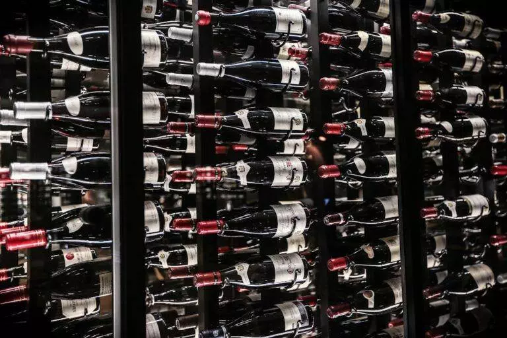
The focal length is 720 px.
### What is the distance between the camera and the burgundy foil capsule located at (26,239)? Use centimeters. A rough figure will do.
137 cm

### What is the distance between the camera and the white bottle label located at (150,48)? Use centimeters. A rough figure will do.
154 cm

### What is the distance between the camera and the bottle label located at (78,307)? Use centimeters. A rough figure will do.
153 cm

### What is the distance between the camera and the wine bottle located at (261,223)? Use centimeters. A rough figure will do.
169 cm

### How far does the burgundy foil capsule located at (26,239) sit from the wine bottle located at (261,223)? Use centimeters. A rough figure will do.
55 cm

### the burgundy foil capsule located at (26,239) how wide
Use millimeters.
33 mm

